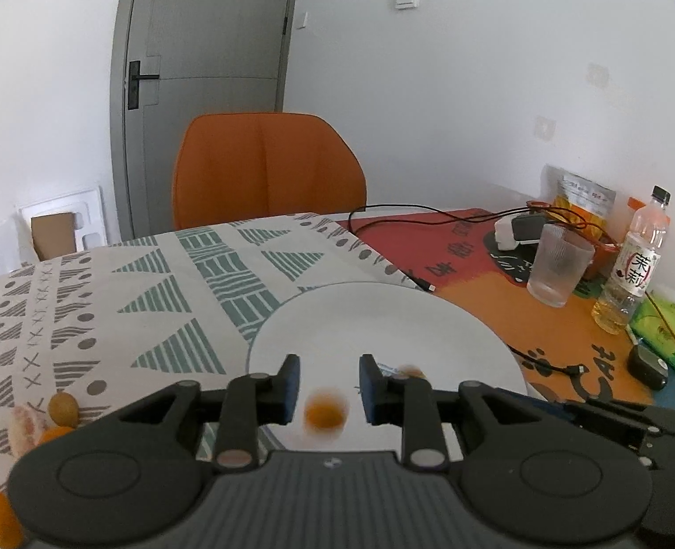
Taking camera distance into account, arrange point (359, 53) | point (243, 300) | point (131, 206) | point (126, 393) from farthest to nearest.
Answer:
point (131, 206) → point (359, 53) → point (243, 300) → point (126, 393)

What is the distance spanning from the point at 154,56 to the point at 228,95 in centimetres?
44.8

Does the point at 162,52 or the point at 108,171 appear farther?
the point at 108,171

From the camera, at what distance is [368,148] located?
3.775 feet

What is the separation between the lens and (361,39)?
1.017 meters

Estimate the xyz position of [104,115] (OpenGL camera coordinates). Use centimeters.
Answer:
(-105.6, 73.8, -109.2)

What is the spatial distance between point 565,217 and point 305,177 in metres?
0.601

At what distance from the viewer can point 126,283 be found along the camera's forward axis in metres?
0.317

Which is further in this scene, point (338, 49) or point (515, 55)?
point (338, 49)

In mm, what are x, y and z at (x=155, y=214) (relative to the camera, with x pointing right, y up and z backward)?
(-917, 310, -1470)

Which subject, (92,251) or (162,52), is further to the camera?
(162,52)

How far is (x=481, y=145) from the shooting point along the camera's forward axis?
779 mm

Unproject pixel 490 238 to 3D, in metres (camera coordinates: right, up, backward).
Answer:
(0.303, 0.073, -0.601)

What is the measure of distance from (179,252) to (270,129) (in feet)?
1.586

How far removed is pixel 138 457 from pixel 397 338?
0.843ft

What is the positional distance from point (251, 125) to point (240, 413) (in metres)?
0.772

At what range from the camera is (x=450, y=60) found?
2.512ft

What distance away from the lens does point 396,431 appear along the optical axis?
0.212 meters

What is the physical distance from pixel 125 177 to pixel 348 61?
1136 mm

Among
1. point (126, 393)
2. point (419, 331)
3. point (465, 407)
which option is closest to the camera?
point (465, 407)

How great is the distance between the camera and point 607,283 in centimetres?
37.5

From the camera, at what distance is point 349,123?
1.202m

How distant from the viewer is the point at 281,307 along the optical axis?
262 mm
